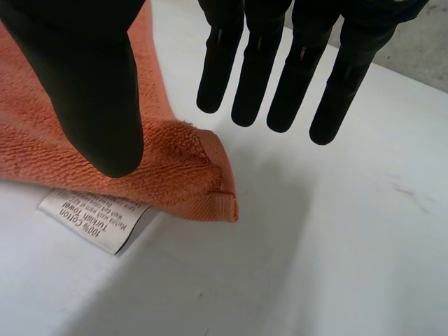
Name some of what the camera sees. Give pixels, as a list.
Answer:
- label [94, 217]

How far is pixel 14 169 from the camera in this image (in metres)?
0.163

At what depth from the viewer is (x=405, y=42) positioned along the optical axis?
19.08 inches
